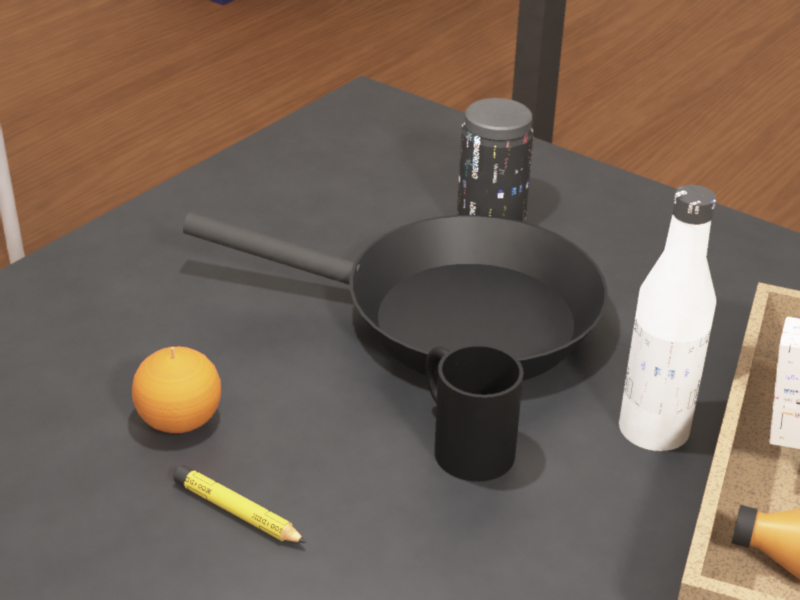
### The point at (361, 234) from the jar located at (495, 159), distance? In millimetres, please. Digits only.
169

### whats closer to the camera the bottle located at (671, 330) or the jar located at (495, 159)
bottle

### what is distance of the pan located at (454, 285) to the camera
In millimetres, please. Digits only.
1258

